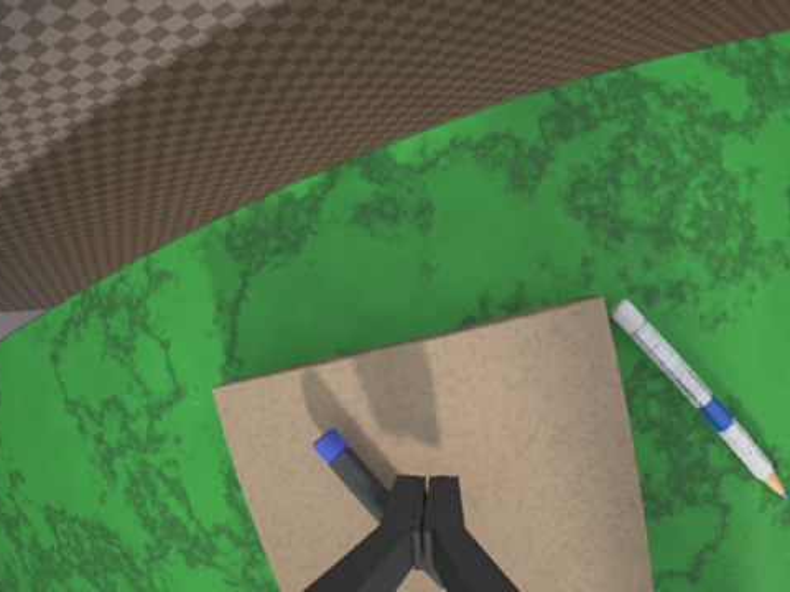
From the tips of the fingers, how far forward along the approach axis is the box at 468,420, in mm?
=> 16 millimeters
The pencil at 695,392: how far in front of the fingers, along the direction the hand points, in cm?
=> 2.7 centimeters
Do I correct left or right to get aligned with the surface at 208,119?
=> left
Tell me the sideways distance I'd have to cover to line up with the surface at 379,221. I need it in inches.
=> 0.8 inches to the left
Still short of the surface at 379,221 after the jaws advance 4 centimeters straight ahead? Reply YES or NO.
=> YES
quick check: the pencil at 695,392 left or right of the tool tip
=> right
